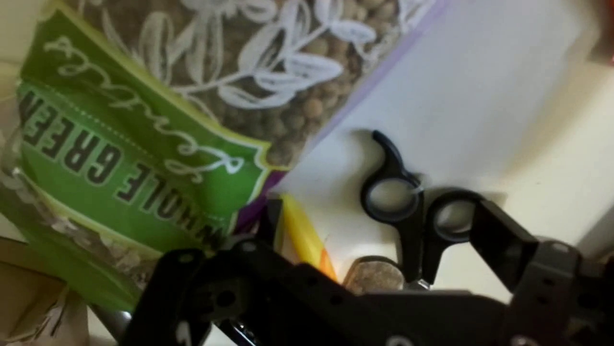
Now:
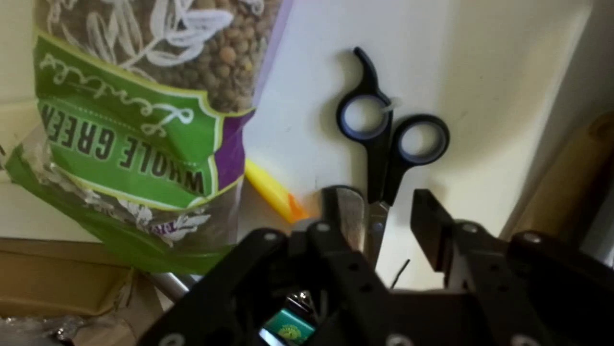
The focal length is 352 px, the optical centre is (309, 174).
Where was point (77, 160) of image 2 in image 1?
[59, 177]
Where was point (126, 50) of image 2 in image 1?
[191, 73]
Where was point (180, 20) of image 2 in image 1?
[282, 60]
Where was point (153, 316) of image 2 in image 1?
[75, 344]
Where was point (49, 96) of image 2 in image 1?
[40, 82]
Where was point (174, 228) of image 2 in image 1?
hidden
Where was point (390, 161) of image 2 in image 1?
[414, 241]
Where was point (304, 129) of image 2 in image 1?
[333, 185]
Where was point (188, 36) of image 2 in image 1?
[282, 80]
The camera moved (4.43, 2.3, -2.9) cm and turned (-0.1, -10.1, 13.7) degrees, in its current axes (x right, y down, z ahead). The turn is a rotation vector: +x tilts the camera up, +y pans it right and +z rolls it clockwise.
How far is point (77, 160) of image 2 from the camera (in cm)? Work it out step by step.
Match in image 1: (59, 177)
Lens distortion: small
With the camera's turn undone = (59, 177) rotated by (0.1, 10.1, -13.7) degrees = (149, 223)
Parallax in x = 149 - 77 = 72 px
Pixels from centre = 149 - 309 = -160 px
Depth = (focal length * move right - pixels from centre * move ahead) / parallax = (352 * 4.43 - (-160) * (-2.9)) / 72 = (1559.36 - 464) / 72 = 1095.36 / 72 = 15.2 cm
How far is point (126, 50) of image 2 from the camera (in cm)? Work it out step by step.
Match in image 1: (191, 73)
Lens distortion: small
With the camera's turn undone = (191, 73) rotated by (0.1, 10.1, -13.7) degrees = (237, 99)
Parallax in x = 237 - 126 = 111 px
Pixels from centre = 237 - 309 = -72 px
Depth = (focal length * move right - pixels from centre * move ahead) / parallax = (352 * 4.43 - (-72) * (-2.9)) / 111 = (1559.36 - 208.8) / 111 = 1350.56 / 111 = 12.2 cm
